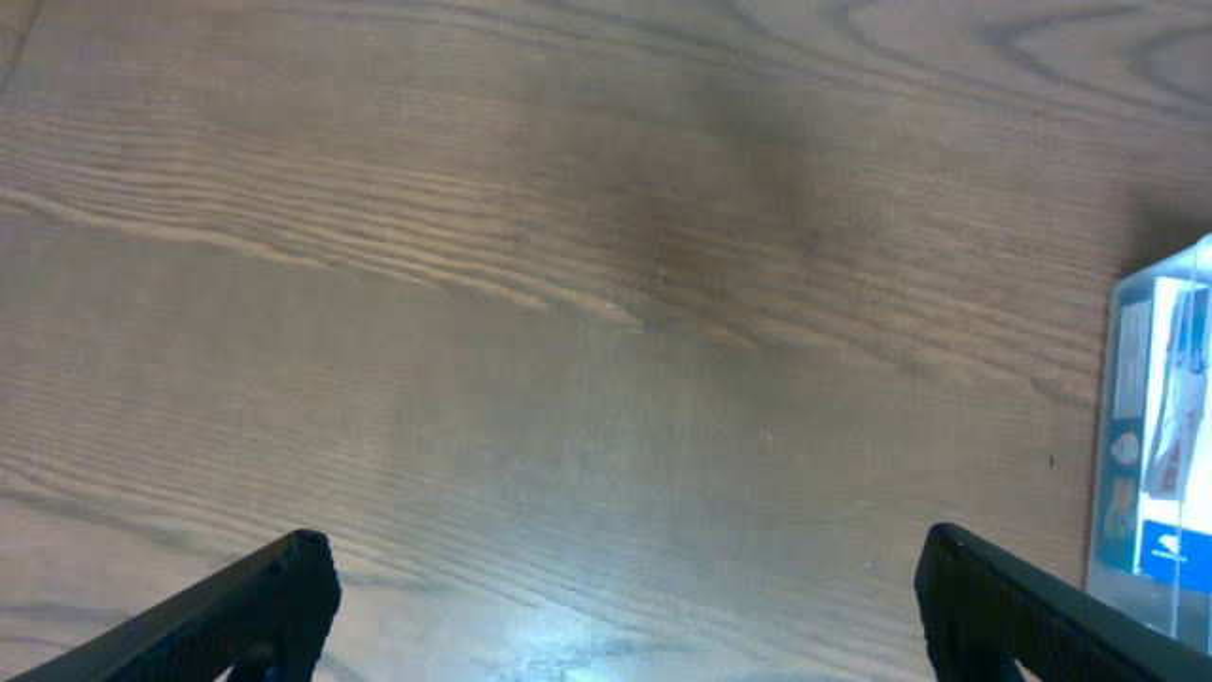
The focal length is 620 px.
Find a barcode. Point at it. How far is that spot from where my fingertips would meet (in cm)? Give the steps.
Where the fingertips would meet: pixel (604, 559), depth ≈ 9.5 cm
Barcode: pixel (1133, 315), depth ≈ 36.4 cm
Ahead = object depth - fingertip depth = 36.4 - 9.5 = 26.9 cm
Right of the fingertips ≈ 31.3 cm
Down from the fingertips ≈ -5.0 cm
Straight-line distance = √(ahead² + right² + down²) = √(26.9² + 31.3² + (-5.0)²) = 41.6 cm
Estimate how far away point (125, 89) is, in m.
0.457
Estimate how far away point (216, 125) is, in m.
0.446
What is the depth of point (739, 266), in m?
0.400
